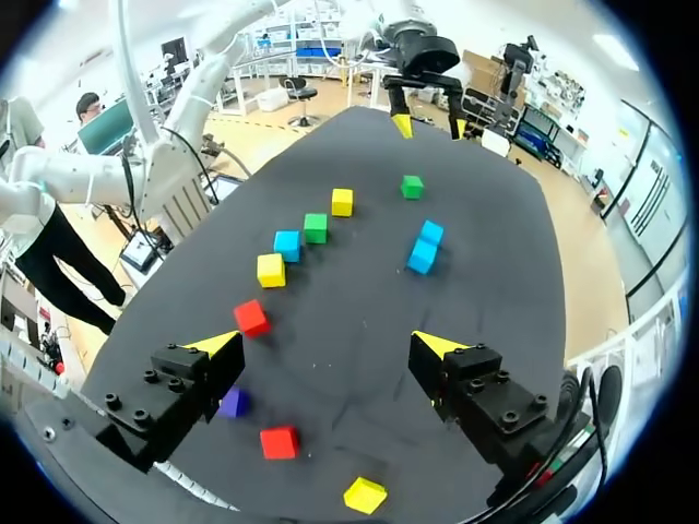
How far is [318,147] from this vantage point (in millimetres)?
485

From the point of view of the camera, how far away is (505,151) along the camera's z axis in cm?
175.6

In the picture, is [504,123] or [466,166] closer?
[466,166]

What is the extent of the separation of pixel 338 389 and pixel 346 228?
225 mm

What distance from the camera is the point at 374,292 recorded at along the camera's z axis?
0.943 ft

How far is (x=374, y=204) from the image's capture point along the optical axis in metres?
0.379

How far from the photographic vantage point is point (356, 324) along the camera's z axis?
0.263 metres

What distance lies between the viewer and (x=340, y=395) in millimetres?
214

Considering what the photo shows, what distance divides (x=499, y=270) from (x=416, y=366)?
1.041ft

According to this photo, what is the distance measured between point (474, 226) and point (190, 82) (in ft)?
2.630

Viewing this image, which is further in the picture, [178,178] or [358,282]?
[178,178]

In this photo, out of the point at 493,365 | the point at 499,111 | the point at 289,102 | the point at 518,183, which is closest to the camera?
the point at 493,365

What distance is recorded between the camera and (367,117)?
0.606 m

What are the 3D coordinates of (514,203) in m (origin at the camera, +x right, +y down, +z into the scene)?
(0.421, -0.120, 0.409)

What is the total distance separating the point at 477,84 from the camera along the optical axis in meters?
2.186

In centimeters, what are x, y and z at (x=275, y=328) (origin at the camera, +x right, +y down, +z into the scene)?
(-6.9, 8.7, 25.7)

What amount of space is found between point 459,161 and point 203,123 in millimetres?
726

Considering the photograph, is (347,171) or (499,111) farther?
(499,111)

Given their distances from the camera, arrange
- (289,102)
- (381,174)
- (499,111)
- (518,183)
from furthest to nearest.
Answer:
(289,102) → (499,111) → (518,183) → (381,174)

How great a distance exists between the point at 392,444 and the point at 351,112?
2.584 ft

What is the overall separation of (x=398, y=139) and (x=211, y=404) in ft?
2.037

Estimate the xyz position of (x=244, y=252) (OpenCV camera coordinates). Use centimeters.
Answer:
(-13.2, -0.3, 31.8)

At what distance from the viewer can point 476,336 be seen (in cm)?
24.8
